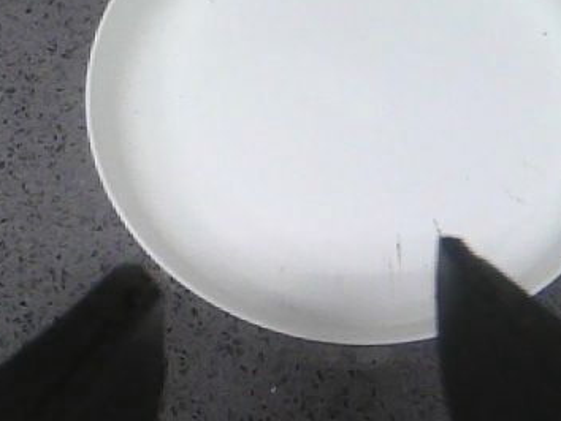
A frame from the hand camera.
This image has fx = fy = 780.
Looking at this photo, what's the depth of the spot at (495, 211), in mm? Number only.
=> 259
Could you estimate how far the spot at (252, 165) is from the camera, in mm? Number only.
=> 269
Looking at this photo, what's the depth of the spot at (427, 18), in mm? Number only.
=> 287
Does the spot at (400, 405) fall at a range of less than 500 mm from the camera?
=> yes
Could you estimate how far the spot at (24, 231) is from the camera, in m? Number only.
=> 0.268
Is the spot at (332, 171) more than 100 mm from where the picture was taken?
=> yes
